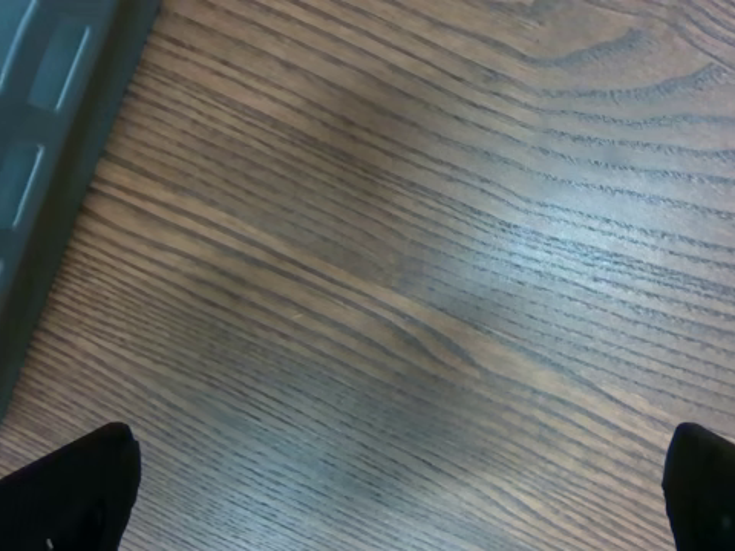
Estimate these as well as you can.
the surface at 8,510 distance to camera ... 6.4 centimeters
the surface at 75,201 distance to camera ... 18.6 centimeters
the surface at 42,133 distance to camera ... 14.4 centimeters
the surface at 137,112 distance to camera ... 19.1 centimeters
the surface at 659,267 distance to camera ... 17.6 centimeters
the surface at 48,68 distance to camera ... 13.5 centimeters
